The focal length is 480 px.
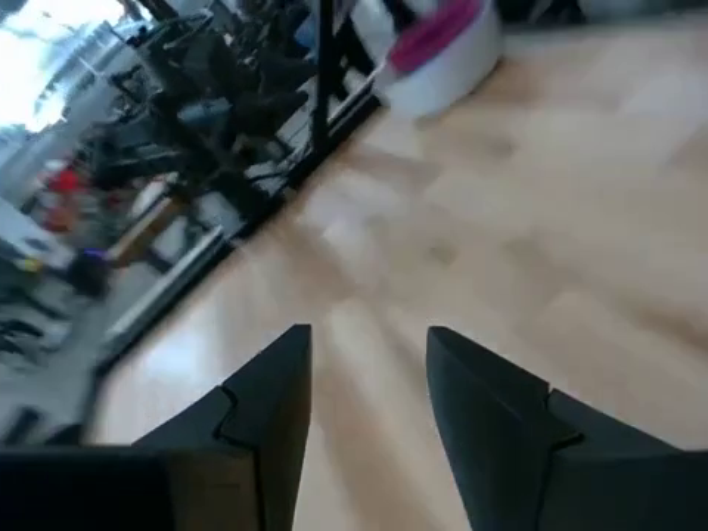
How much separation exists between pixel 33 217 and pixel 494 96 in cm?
420.0

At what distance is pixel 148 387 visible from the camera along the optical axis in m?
0.577

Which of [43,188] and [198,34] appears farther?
[43,188]

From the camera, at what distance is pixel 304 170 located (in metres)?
0.733

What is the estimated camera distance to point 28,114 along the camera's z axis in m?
3.676

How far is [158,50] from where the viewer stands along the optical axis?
1.797ft

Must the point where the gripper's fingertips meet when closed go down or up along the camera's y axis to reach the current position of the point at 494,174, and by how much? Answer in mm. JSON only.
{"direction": "up", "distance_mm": 91}

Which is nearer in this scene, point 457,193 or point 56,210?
point 457,193

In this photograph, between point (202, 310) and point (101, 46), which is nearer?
point (202, 310)

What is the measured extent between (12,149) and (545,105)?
443.6 cm

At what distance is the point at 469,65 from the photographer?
1.700 ft

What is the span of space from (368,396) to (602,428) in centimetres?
25.6

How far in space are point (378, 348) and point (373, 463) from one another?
8.5 cm

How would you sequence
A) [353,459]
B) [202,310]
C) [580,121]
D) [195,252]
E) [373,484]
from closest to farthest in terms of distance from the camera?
[373,484]
[353,459]
[580,121]
[202,310]
[195,252]

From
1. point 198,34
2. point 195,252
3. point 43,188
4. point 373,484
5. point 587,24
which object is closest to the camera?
point 373,484

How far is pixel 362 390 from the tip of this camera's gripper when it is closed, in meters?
0.216

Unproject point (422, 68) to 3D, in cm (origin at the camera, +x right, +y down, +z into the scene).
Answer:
(7.4, -21.3, 52.2)

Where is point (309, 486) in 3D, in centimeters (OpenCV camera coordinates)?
(-2.8, 13.6, 29.1)

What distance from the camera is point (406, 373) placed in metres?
0.299

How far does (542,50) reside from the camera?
463 millimetres

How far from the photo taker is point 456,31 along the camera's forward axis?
51.8cm

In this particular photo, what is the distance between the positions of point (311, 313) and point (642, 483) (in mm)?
387

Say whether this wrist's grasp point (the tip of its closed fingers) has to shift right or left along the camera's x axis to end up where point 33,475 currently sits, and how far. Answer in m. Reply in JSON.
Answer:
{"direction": "left", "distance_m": 0.029}

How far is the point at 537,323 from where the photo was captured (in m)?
0.259

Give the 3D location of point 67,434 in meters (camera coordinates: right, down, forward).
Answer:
(-0.385, 0.227, 0.617)

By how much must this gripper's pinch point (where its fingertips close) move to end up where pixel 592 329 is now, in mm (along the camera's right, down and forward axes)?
(110, 11, 126)

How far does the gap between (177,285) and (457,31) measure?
0.542m
